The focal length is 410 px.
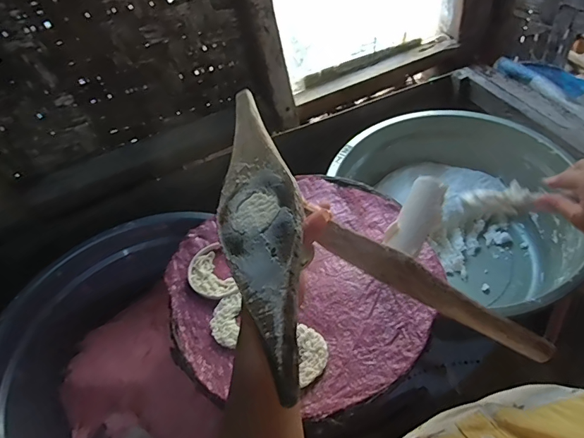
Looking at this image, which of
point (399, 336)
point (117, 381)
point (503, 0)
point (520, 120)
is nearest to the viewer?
point (399, 336)

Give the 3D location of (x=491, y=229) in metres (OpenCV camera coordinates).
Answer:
(0.381, 0.020, 0.751)

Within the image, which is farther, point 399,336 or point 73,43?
point 73,43

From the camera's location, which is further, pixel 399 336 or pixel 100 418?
pixel 100 418

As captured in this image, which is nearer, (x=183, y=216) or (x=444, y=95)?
(x=183, y=216)

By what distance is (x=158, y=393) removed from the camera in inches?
24.58

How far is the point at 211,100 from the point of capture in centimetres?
87.0

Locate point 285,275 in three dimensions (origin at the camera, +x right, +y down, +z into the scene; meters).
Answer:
(-0.004, 0.037, 0.273)

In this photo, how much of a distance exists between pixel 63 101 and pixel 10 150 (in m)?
0.131

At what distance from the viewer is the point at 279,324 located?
257 mm

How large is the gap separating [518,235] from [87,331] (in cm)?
76.9

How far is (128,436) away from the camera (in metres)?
0.577

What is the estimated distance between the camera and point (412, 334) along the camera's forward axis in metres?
0.469

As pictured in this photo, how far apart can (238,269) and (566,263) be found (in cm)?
54.6

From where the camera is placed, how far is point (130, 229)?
0.660 meters

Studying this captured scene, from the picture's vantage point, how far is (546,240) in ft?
2.231

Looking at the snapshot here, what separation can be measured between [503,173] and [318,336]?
1.648ft

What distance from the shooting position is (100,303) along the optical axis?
68.9 cm

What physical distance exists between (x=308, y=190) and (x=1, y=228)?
506 millimetres

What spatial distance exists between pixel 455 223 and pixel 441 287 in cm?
44.5

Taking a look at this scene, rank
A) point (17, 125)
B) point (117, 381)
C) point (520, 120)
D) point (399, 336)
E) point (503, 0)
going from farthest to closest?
point (503, 0) > point (17, 125) > point (520, 120) > point (117, 381) > point (399, 336)

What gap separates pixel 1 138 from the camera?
77.2 centimetres

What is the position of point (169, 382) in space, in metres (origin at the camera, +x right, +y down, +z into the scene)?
(-0.177, 0.240, 0.626)
